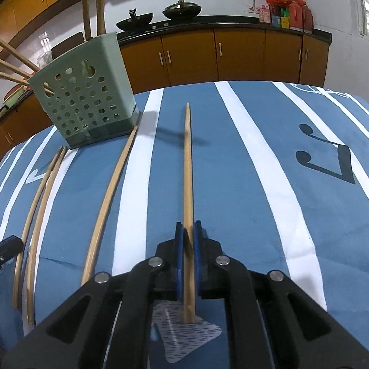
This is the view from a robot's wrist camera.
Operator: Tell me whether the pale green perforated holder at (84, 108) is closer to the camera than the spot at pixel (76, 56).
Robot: No
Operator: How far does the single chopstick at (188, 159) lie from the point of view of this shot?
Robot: 17.5 cm
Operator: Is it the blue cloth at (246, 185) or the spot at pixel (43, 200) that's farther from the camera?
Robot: The spot at pixel (43, 200)
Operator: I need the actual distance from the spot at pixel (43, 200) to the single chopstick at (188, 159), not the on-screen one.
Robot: 19.7 cm
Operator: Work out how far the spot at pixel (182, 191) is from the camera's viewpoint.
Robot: 15.4 cm
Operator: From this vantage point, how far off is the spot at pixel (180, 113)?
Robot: 24.3 cm
